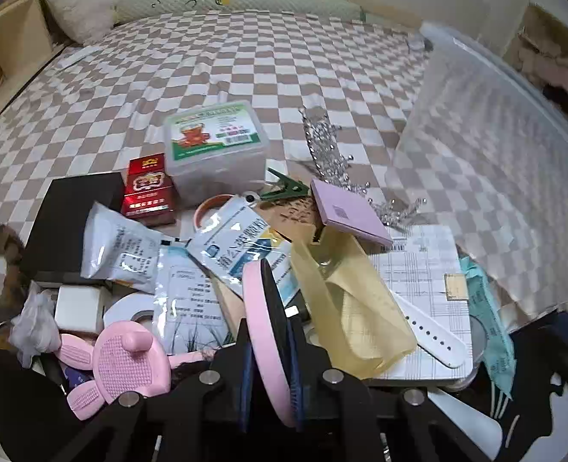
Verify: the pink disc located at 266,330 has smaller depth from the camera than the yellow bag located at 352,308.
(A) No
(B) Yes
(B) Yes
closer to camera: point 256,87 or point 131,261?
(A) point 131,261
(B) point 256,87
(A) point 131,261
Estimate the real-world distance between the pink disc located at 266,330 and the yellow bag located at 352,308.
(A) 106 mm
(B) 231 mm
(A) 106 mm
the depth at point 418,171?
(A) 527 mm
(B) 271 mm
(B) 271 mm
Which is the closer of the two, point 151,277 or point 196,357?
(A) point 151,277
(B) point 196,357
(B) point 196,357
